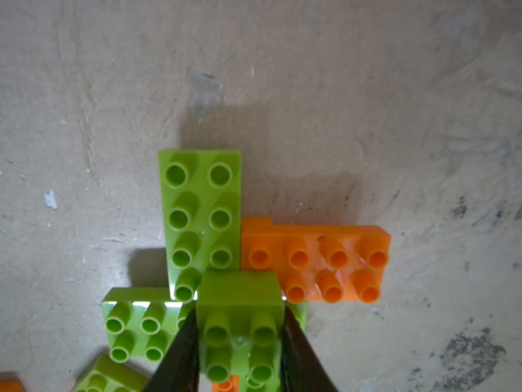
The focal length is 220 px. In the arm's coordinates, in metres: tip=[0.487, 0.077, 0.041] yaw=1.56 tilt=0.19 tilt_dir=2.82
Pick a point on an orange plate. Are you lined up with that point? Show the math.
Orange plate: at (314, 260)
Spot straight below the gripper: (238, 321)
Error right in the picture ≈ 0.034 m
Error up in the picture ≈ 0.023 m
Picture right, in the arm's axes = (cos(yaw), sin(yaw)) = (cos(1.56), sin(1.56)) = (0.011, 1.000)
Picture up, in the arm's axes = (-sin(yaw), cos(yaw)) = (-1.000, 0.011)
Move = error right × picture right + error up × picture up = 0.034 × (0.011, 1.000) + 0.023 × (-1.000, 0.011) = (-0.023, 0.034) m
Goal = tip + move = (0.487, 0.077) + (-0.023, 0.034) = (0.464, 0.111) m
Length of the move = √((-0.023)² + 0.034²) = 0.041 m
Lined up (within 0.02 m)? 0.041 ≥ 0.02, so no
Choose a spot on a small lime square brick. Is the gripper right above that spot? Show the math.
Small lime square brick: at (239, 326)
Spot straight below the gripper: (238, 321)
Error right in the picture ≈ 0.000 m
Error up in the picture ≈ 0.011 m (measured in the arm's xy plane; from this camera angle, the point appears below the landing spot)
Picture right, in the arm's axes = (cos(yaw), sin(yaw)) = (cos(1.56), sin(1.56)) = (0.011, 1.000)
Picture up, in the arm's axes = (-sin(yaw), cos(yaw)) = (-1.000, 0.011)
Move = error right × picture right + error up × picture up = 0.000 × (0.011, 1.000) + 0.011 × (-1.000, 0.011) = (-0.011, 0.000) m
Goal = tip + move = (0.487, 0.077) + (-0.011, 0.000) = (0.476, 0.077) m
Length of the move = √((-0.011)² + 0.000²) = 0.011 m
Lined up (within 0.02 m)? 0.011 < 0.02, so yes
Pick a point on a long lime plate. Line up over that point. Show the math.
Long lime plate: at (201, 217)
Spot straight below the gripper: (238, 321)
Error right in the picture ≈ -0.014 m
Error up in the picture ≈ 0.043 m
Picture right, in the arm's axes = (cos(yaw), sin(yaw)) = (cos(1.56), sin(1.56)) = (0.011, 1.000)
Picture up, in the arm's axes = (-sin(yaw), cos(yaw)) = (-1.000, 0.011)
Move = error right × picture right + error up × picture up = -0.014 × (0.011, 1.000) + 0.043 × (-1.000, 0.011) = (-0.043, -0.014) m
Goal = tip + move = (0.487, 0.077) + (-0.043, -0.014) = (0.444, 0.063) m
Length of the move = √((-0.043)² + (-0.014)²) = 0.045 m
Lined up before the move (within 0.02 m)? 0.045 ≥ 0.02, so no
